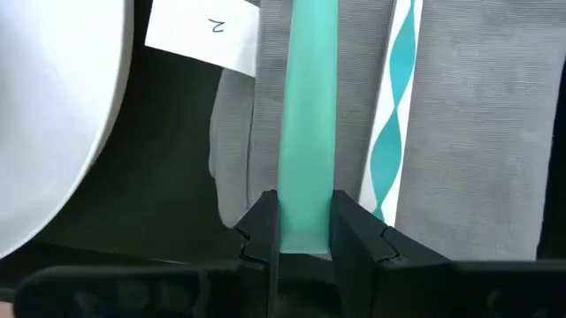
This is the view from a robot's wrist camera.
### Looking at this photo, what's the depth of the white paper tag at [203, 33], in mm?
98

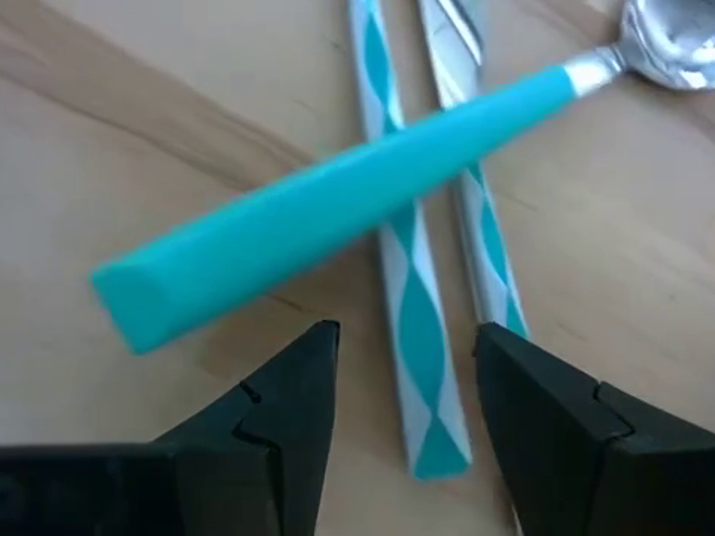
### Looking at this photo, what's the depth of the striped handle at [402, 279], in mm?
117

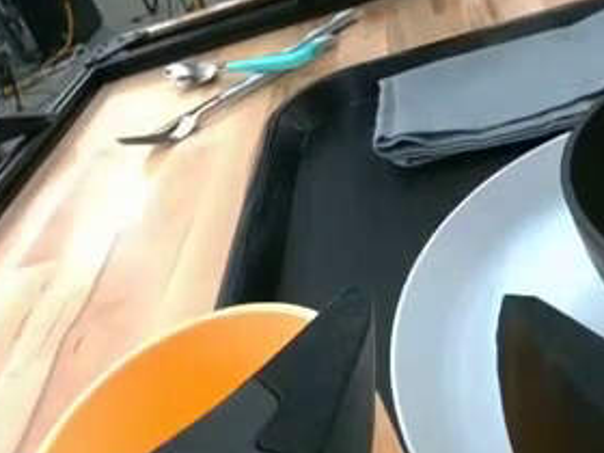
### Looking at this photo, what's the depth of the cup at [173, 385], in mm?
197

